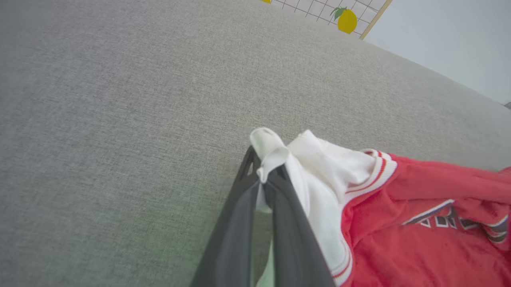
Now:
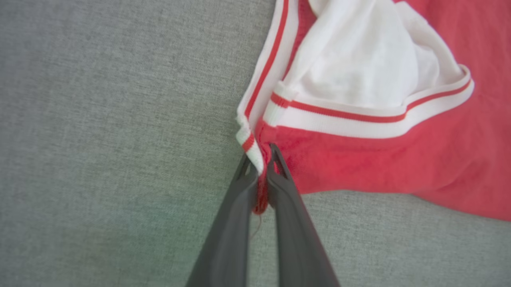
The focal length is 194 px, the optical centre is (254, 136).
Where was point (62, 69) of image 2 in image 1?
[44, 106]
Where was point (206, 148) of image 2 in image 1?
[141, 167]
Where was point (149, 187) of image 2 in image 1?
[83, 196]
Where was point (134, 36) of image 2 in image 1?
[106, 90]
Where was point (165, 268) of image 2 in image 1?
[76, 278]
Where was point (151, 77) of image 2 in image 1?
[110, 115]
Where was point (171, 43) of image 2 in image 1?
[131, 96]
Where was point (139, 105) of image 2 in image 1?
[95, 133]
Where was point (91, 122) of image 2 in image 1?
[52, 142]
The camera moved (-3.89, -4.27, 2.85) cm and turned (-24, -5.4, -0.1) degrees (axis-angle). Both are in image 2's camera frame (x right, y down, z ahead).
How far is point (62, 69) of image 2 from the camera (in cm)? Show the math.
In image 1: (44, 106)
Lens distortion: too large to triangulate
Depth ≈ 10.0 cm
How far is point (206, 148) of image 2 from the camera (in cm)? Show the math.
In image 1: (141, 167)
Lens distortion: small
Without the rotation = (141, 167) rotated by (24, 5.4, 0.1) degrees = (162, 85)
Shift in y = 85 - 148 = -63 px
Pixels from centre = 85 - 136 = -51 px
Depth = (focal length * move down - pixels from centre * move ahead) / shift = (194 * (-4.27) - (-51) * 2.85) / (-63) = (-828.38 - (-145.35)) / (-63) = -683.03 / (-63) = 10.8 cm
